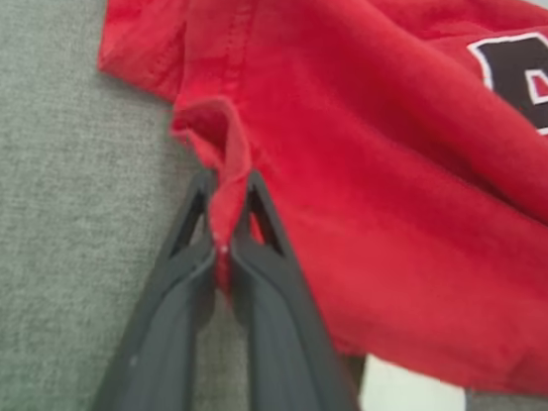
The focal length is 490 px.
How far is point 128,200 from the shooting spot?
12.3cm

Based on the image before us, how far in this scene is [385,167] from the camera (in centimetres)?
14.0

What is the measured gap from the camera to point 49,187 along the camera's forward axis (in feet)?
0.388

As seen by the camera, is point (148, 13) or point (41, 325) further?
point (148, 13)

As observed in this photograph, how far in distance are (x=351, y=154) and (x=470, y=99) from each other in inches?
1.38

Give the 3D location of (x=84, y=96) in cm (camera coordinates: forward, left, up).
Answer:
(14.3, 5.9, 3.4)

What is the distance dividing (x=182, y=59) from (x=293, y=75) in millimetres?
36

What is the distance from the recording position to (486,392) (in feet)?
0.411

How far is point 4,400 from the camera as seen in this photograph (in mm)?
90

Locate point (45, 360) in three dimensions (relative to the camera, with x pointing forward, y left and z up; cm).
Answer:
(9.6, 4.6, -3.1)

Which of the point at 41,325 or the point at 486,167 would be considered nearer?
the point at 41,325

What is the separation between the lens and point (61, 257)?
109mm

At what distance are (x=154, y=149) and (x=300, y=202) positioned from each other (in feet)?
0.146

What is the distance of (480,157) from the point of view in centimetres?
14.0

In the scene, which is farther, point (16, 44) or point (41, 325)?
point (16, 44)

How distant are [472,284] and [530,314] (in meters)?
0.015

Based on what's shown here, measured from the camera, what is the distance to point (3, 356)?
0.094 meters

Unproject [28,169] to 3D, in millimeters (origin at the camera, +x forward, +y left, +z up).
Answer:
(120, 64, 9)

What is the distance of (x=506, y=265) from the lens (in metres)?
0.141

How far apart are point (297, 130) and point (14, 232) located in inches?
3.11
